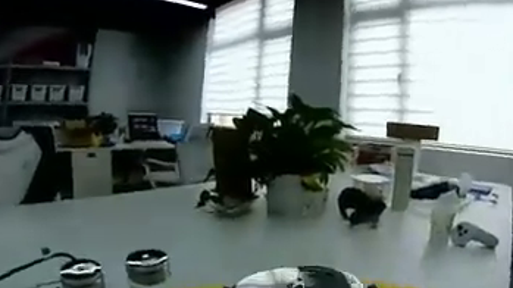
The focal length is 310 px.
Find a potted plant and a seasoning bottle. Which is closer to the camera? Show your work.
Potted plant: at (297, 147), depth: about 90.6 cm
Seasoning bottle: at (147, 265), depth: about 30.3 cm
Compare the depths: 30.3 < 90.6
Closer to the camera: seasoning bottle
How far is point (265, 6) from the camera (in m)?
3.395
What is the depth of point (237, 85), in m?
3.742
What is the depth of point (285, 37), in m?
3.195
